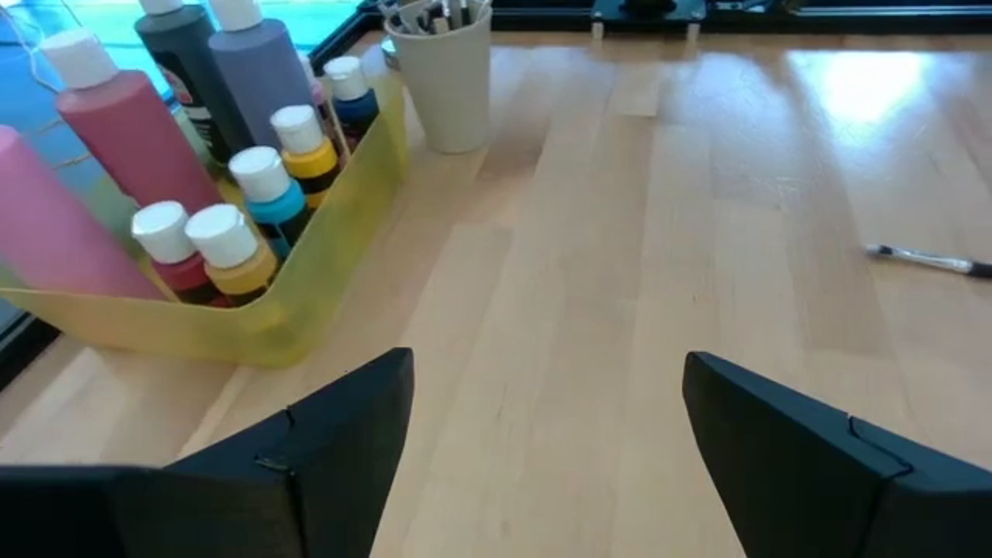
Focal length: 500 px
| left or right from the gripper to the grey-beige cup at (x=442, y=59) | left |
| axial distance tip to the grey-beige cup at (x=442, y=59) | 32cm |
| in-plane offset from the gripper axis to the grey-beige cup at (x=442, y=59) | left: 6cm, then up: 9cm |
